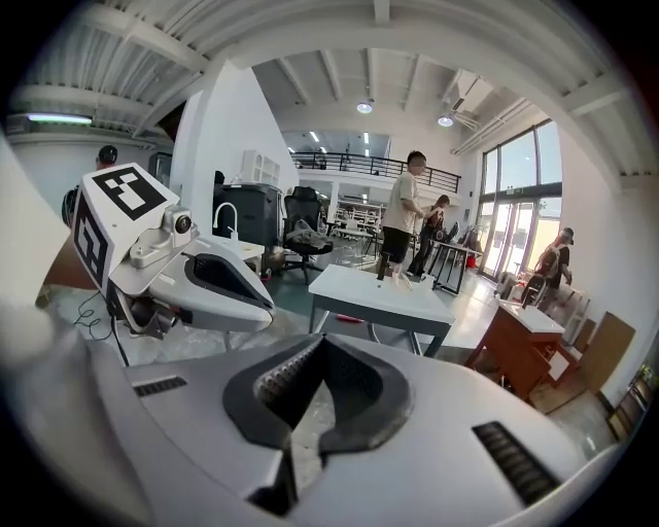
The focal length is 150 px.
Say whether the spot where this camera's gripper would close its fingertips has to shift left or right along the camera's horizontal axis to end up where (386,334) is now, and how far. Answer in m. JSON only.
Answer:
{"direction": "right", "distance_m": 0.416}

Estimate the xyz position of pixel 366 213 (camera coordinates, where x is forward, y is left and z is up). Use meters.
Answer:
(6.390, -1.678, 1.958)

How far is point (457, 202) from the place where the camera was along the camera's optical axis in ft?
16.969

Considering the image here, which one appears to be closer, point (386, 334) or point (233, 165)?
point (386, 334)

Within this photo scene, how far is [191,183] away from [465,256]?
3.573 m

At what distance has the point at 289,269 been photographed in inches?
80.56

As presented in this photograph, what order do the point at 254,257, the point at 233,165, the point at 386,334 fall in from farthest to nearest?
1. the point at 233,165
2. the point at 254,257
3. the point at 386,334

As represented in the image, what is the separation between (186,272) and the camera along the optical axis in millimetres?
109

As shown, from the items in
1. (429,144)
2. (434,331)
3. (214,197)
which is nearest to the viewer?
(434,331)

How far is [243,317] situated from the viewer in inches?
4.52

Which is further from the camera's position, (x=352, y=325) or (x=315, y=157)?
(x=315, y=157)

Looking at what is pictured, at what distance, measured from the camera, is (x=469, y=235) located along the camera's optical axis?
4142mm

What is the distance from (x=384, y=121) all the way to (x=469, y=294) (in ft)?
22.513

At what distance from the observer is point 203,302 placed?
100 mm

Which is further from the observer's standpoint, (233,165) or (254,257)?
(233,165)

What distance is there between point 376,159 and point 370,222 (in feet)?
8.986

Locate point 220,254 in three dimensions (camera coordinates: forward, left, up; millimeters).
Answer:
(147, 112, 5)

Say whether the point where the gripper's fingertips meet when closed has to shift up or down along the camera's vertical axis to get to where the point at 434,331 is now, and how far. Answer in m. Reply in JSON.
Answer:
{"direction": "down", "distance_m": 0.283}

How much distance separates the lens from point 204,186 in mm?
1170

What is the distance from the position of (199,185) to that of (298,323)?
156.2 cm

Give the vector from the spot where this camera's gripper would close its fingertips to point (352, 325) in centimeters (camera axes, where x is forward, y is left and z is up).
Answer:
(90.5, -18.5, -40.2)

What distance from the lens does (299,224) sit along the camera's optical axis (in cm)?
193.2

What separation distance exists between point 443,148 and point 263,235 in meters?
7.775

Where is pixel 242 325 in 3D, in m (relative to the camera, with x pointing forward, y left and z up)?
(0.117, 0.071, -0.056)

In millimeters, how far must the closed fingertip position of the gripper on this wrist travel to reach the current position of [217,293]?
87

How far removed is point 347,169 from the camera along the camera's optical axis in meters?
6.090

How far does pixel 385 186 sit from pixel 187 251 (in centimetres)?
685.4
